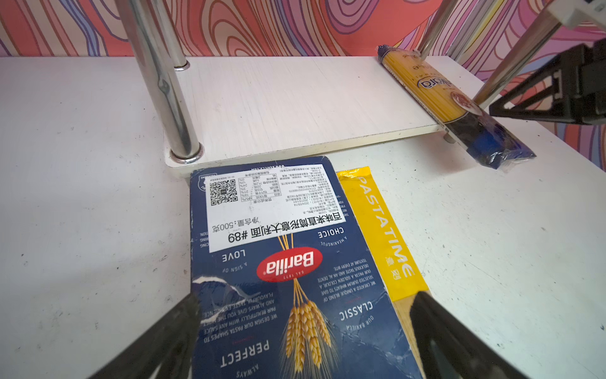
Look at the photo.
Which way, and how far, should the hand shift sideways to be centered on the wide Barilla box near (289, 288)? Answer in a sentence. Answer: To be in line with the wide Barilla box near (289, 288), the fingertips should slide 1.1 cm to the left.
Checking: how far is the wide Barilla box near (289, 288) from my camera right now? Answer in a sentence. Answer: The wide Barilla box near (289, 288) appears at a camera distance of 15.1 cm.
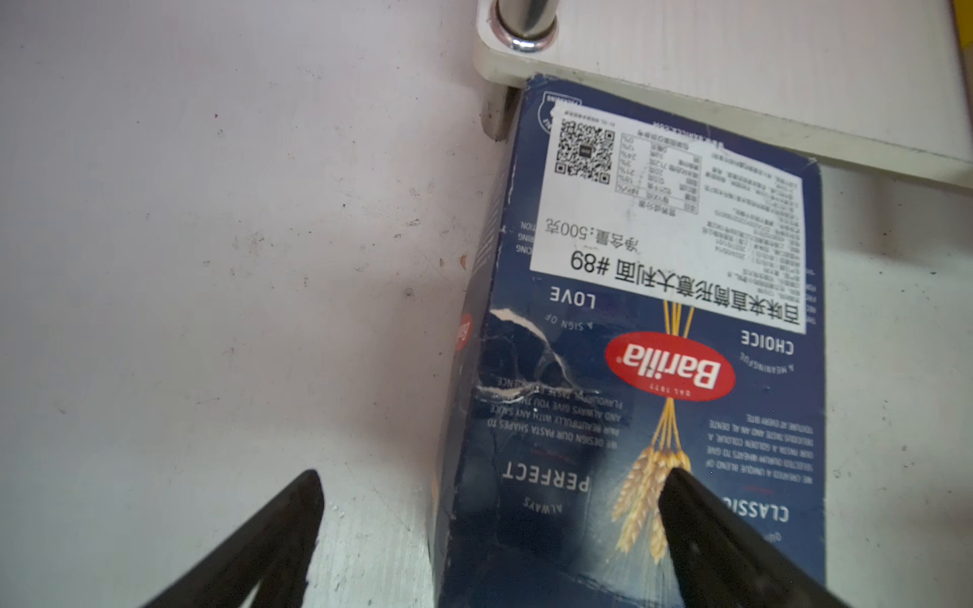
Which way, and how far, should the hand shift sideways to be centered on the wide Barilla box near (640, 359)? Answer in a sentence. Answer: To be in line with the wide Barilla box near (640, 359), the fingertips should slide 5.4 cm to the right.
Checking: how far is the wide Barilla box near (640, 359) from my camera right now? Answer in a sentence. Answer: The wide Barilla box near (640, 359) appears at a camera distance of 12.1 cm.
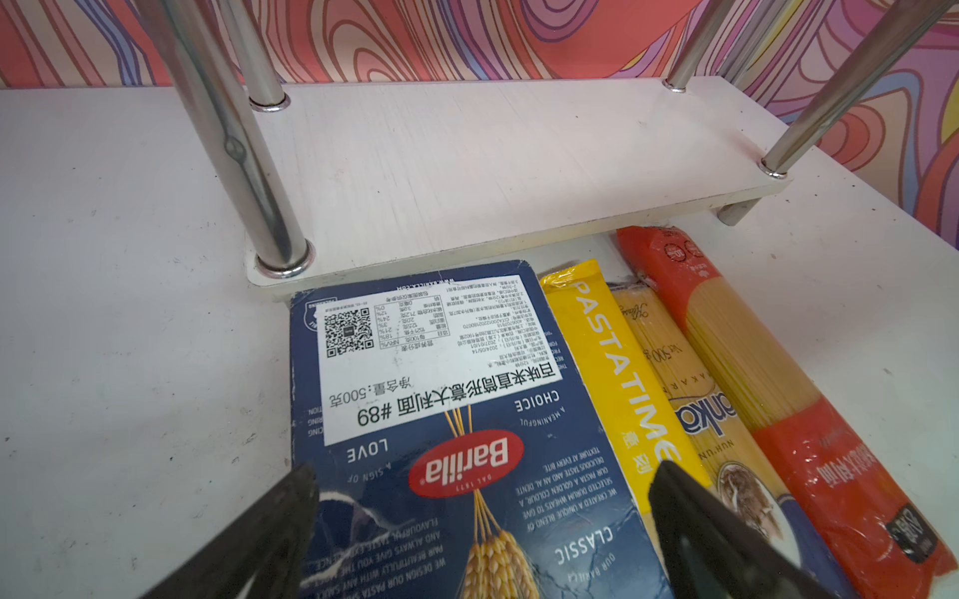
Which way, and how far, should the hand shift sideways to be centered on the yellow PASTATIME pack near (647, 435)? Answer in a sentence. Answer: To be in line with the yellow PASTATIME pack near (647, 435), the fingertips should slide 10.0 cm to the right.
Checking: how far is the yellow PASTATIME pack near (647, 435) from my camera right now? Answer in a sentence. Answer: The yellow PASTATIME pack near (647, 435) appears at a camera distance of 20.2 cm.
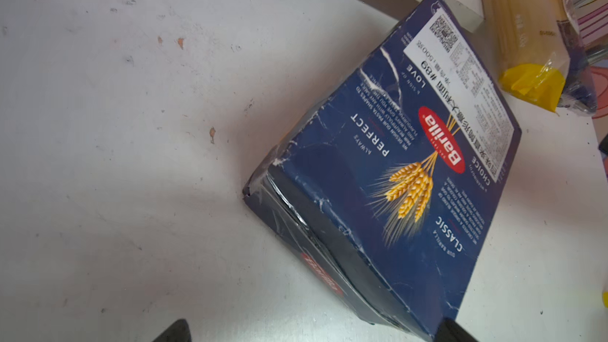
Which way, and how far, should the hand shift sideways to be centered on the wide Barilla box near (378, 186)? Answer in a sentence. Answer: To be in line with the wide Barilla box near (378, 186), the fingertips should slide 3.7 cm to the right.
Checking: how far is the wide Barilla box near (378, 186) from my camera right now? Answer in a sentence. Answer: The wide Barilla box near (378, 186) appears at a camera distance of 13.3 cm.
